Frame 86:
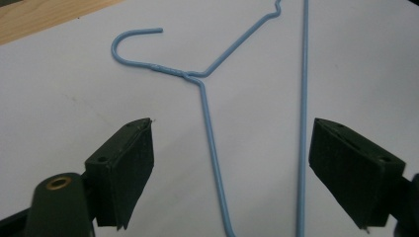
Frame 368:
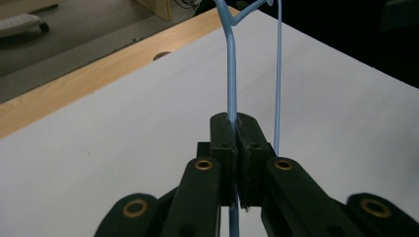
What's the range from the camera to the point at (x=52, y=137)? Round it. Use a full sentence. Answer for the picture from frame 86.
The distance from the camera to the point at (x=52, y=137) is 17 cm.
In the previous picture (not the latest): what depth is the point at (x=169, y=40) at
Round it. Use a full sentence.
Looking through the camera, the point at (x=169, y=40) is about 23 cm away.
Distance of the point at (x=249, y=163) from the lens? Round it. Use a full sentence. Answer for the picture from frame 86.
Seen from the camera, the point at (x=249, y=163) lies at a depth of 17 cm.
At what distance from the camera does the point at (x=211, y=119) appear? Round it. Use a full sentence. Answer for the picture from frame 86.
The distance between the camera and the point at (x=211, y=119) comes out to 19 cm.
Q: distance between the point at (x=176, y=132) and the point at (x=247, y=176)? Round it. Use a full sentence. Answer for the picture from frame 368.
The Euclidean distance from the point at (x=176, y=132) to the point at (x=247, y=176) measures 22 cm.
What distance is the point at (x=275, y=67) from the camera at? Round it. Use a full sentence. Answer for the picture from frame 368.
The point at (x=275, y=67) lies at roughly 37 cm from the camera.
